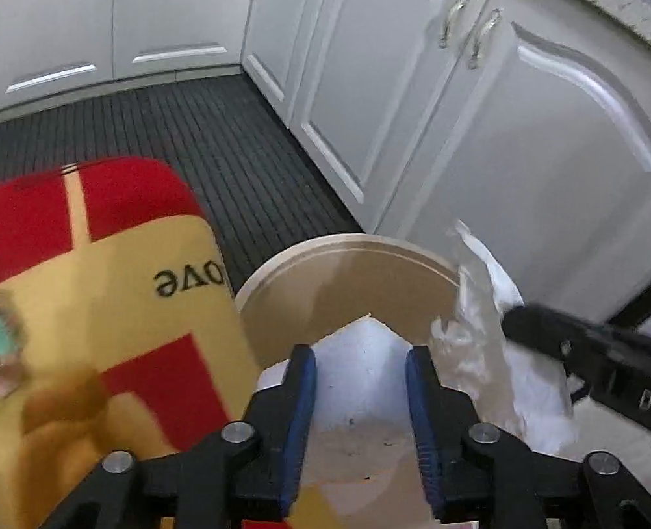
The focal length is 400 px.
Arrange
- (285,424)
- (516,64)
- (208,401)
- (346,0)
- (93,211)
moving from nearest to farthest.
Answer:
(285,424), (208,401), (93,211), (516,64), (346,0)

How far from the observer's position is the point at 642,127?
0.344 m

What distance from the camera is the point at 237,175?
3.397 feet

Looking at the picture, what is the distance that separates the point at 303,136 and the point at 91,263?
2.967ft

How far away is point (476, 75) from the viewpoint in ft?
1.775

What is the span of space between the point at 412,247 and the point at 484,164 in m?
0.303

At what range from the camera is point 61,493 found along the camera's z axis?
0.135 meters

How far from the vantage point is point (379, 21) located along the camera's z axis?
68.2 cm

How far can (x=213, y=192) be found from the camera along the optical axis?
3.237 feet

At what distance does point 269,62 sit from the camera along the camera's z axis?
1.127 meters

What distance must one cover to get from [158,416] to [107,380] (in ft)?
0.109

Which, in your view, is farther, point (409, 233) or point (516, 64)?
point (409, 233)

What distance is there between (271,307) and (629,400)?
0.294 metres

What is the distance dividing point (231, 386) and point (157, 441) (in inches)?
1.92

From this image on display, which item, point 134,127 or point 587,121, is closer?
point 587,121

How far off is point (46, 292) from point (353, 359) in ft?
0.626

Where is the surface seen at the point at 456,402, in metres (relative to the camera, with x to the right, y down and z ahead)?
(0.030, 0.032, 0.086)

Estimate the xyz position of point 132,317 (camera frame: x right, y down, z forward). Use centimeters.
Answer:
(-10.6, 2.9, 20.1)

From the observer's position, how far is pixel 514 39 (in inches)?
18.06

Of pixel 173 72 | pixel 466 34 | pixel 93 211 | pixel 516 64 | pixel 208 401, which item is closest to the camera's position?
pixel 208 401

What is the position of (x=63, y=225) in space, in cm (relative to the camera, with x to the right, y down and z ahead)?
(-17.4, -2.5, 22.3)

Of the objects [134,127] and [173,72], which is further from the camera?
[173,72]

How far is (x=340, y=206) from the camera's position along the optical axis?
1.045m
